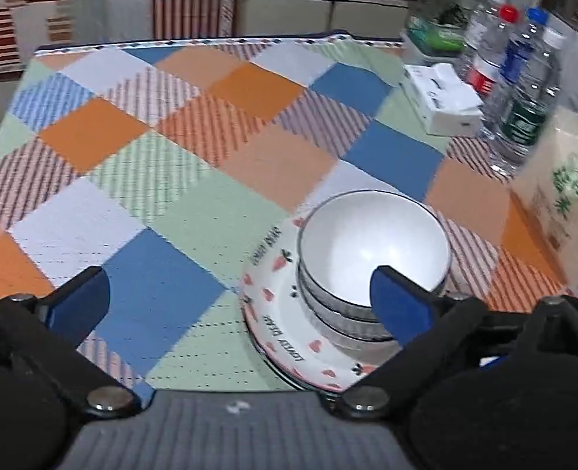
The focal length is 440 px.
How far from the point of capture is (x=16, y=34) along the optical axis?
1147 mm

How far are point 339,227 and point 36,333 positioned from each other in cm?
29.0

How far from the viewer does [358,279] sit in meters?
0.329

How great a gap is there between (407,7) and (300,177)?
130.4 centimetres

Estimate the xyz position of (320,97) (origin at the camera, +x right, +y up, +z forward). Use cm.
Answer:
(5.2, 21.5, 66.8)

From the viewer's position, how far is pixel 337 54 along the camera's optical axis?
0.769 m

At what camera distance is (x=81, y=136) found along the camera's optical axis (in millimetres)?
533

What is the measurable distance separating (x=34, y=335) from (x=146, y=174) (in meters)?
0.457

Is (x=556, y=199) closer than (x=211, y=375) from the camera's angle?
No

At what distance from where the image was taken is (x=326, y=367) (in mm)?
373

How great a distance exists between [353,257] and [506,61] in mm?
431

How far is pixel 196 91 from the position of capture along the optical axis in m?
0.634

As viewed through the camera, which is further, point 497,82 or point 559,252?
point 497,82

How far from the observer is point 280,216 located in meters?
0.499

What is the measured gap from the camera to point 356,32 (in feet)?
5.022

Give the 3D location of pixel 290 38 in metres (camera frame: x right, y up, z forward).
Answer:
(0.009, 0.376, 0.785)

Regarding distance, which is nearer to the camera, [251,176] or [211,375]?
[211,375]

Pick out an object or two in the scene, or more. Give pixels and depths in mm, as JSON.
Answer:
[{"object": "bowls", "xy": [373, 253], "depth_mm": 346}]
